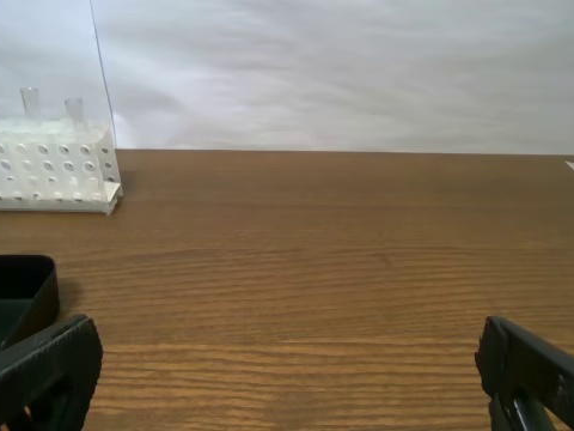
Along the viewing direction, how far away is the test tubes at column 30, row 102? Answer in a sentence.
The depth at the test tubes at column 30, row 102 is 55.5 centimeters.
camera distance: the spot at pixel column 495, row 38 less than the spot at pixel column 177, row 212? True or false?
False
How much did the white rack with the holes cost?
Can't tell from the photo
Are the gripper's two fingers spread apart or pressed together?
Spread apart
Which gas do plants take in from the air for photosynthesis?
Carbon dioxide
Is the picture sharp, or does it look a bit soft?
It looks a bit soft, with little fine detail in the background.
